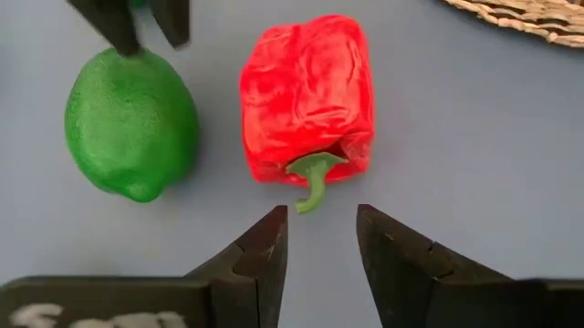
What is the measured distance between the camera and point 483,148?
0.539 feet

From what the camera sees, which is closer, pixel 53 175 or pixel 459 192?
pixel 459 192

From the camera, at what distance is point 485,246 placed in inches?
6.02

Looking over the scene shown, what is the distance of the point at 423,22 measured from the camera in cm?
18.8

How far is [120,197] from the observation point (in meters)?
0.196

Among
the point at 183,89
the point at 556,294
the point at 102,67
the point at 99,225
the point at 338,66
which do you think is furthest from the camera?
the point at 99,225

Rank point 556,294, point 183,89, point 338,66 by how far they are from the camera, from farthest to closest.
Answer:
1. point 183,89
2. point 338,66
3. point 556,294

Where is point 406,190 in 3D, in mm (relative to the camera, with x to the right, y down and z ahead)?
(64, 14, 166)

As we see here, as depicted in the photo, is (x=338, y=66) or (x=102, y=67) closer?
(x=338, y=66)

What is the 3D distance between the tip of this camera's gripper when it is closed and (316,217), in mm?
63

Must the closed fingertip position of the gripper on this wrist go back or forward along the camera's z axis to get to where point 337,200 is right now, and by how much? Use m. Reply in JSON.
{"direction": "forward", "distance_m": 0.062}

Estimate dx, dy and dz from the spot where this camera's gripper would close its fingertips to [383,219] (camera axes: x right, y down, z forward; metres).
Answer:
(0.017, -0.002, -0.019)

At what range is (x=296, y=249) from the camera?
0.555 feet

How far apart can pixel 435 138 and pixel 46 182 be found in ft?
0.862

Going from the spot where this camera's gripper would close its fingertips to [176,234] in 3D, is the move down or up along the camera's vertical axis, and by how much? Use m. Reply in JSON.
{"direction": "down", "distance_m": 0.025}

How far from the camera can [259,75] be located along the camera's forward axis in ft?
0.418

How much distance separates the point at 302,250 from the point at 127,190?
10.0 cm

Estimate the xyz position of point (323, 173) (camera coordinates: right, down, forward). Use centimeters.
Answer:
(1.4, 0.4, 13.4)

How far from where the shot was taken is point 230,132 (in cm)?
19.3

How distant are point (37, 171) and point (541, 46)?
13.45 inches

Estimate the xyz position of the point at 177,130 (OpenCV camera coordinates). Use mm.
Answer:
(-60, -18, 154)

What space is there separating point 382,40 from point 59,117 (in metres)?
0.239

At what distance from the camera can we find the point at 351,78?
117 millimetres

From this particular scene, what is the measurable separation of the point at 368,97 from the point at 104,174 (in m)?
0.130

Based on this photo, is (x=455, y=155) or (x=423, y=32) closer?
(x=455, y=155)

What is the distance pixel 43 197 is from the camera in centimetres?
20.6

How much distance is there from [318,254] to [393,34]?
0.146 m
